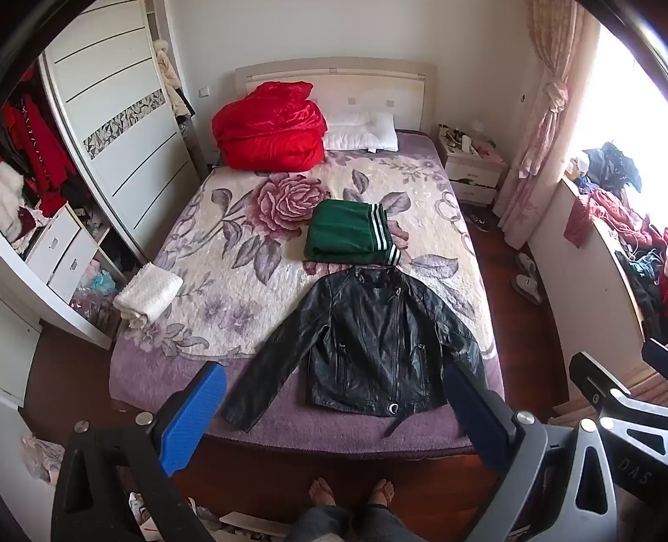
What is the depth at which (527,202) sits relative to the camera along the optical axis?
129.7 cm

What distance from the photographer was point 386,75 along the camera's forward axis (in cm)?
141.8

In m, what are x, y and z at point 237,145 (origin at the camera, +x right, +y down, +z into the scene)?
(-0.513, -0.673, 1.216)

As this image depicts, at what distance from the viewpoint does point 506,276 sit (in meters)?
1.404

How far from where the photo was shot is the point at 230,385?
68.0 cm

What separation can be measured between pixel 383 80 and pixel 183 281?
1.746 m

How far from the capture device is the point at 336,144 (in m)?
1.504

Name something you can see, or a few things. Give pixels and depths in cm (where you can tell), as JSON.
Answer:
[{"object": "black leather jacket", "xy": [370, 336], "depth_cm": 75.1}, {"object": "rolled white towel", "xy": [147, 301], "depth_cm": 76.3}, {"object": "red quilt", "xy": [269, 123], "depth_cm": 118.8}, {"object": "open wardrobe", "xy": [55, 187]}]

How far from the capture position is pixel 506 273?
1.417 meters

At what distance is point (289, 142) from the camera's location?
1229mm

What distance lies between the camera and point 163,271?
2.895 ft

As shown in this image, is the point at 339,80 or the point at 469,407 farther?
the point at 339,80

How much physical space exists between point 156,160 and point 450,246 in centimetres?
191.0

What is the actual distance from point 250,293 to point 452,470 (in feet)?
3.657

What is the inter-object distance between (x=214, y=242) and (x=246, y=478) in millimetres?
1035

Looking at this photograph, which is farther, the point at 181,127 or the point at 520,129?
the point at 181,127

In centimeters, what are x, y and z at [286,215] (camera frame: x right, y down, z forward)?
(-20.8, -24.3, 110.9)

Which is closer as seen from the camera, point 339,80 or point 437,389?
point 437,389
